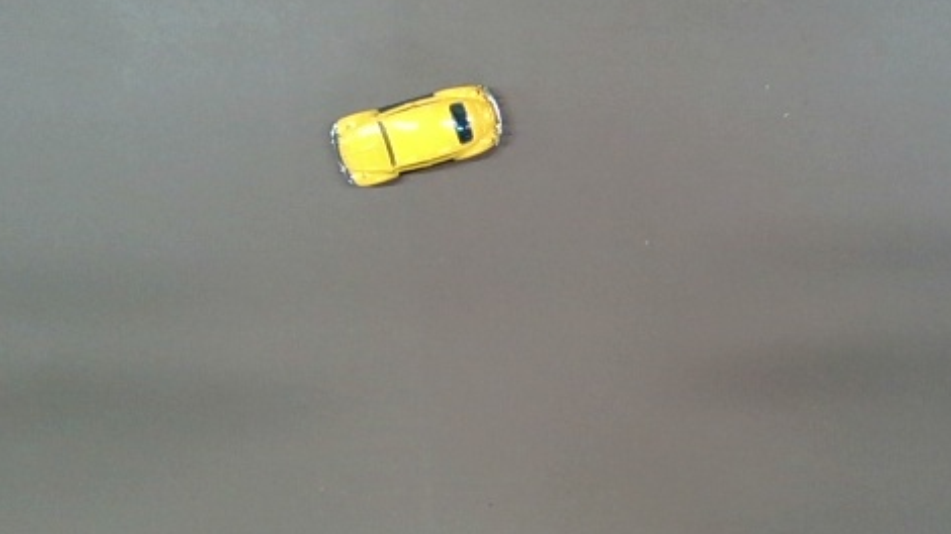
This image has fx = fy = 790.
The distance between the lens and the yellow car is 498 millimetres.
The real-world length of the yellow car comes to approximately 109 millimetres.
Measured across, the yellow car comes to 43 millimetres.
